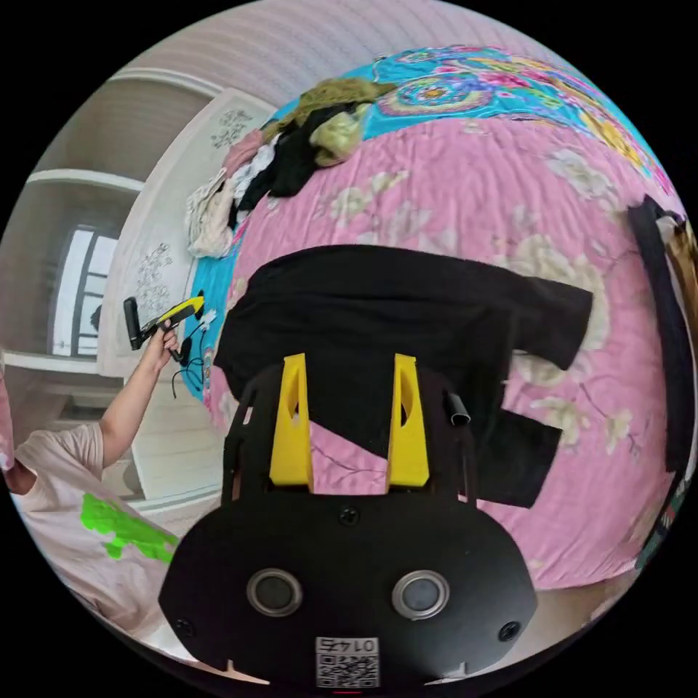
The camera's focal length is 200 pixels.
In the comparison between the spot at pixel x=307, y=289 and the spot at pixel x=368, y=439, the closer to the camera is the spot at pixel x=368, y=439.
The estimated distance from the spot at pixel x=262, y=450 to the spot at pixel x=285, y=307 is 300 mm.
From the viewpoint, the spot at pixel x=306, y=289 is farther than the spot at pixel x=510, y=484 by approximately 164 mm.
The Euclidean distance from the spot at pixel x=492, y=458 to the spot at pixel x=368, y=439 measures 149 mm.
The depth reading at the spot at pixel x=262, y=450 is 66 mm.
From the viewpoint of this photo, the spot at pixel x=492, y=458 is 165 mm away.
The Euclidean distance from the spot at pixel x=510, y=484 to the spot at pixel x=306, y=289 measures 377 mm.
